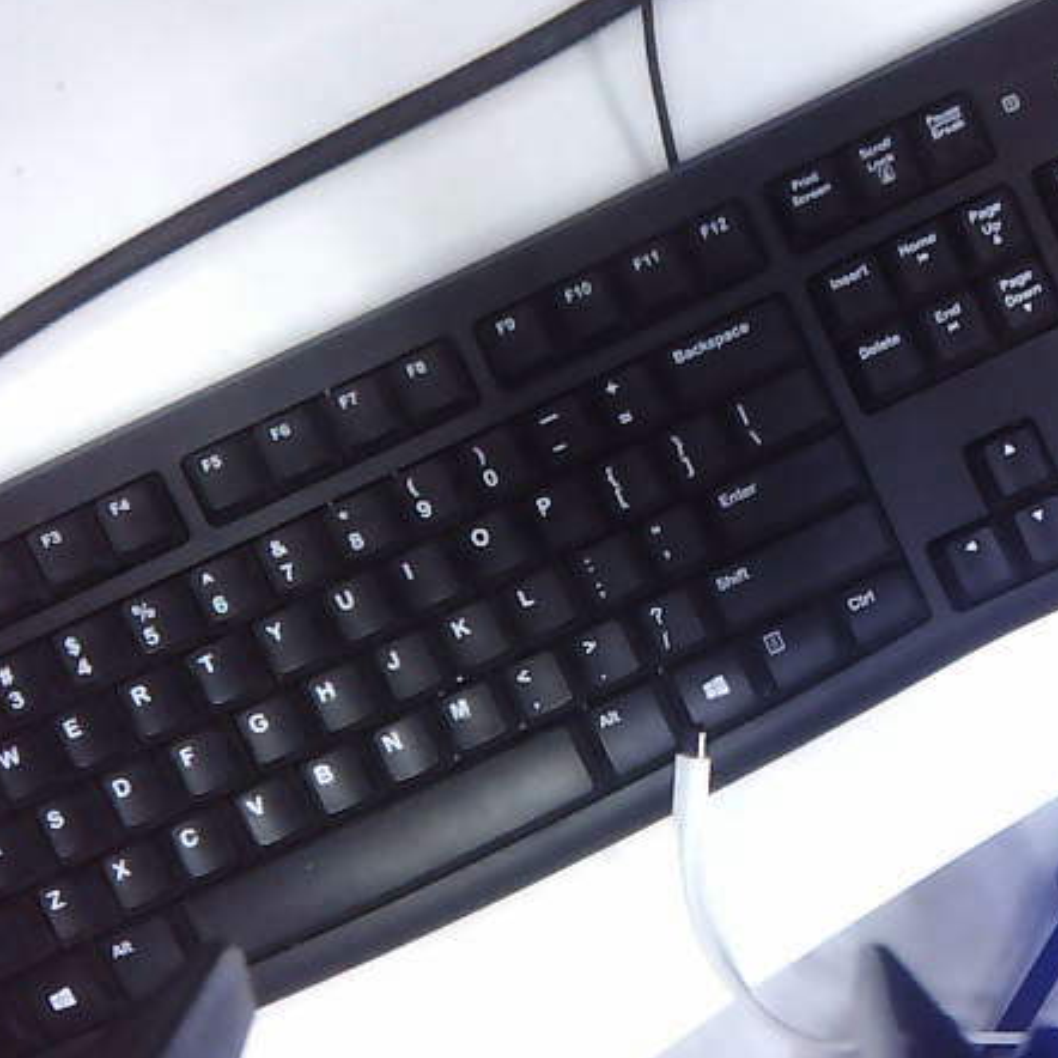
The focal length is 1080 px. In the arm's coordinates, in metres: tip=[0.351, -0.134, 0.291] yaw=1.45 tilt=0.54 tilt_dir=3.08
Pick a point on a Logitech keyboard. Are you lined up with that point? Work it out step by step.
Logitech keyboard: pixel (465, 618)
Going straight down, the gripper lands at: (639, 696)
Error right in the picture: about -0.046 m
Error up in the picture: about 0.020 m
Picture right, in the arm's axes = (cos(yaw), sin(yaw)) = (cos(1.45), sin(1.45)) = (0.121, 0.993)
Picture up, in the arm's axes = (-sin(yaw), cos(yaw)) = (-0.993, 0.121)
Move = error right * picture right + error up * picture up = -0.046 * (0.121, 0.993) + 0.020 * (-0.993, 0.121) = (-0.025, -0.043) m
New position = tip + move = (0.351, -0.134) + (-0.025, -0.043) = (0.326, -0.177) m
Length of the move = sqrt((-0.025)^2 + (-0.043)^2) = 0.050 m
Lined up (within 0.02 m)? 0.050 >= 0.02, so no
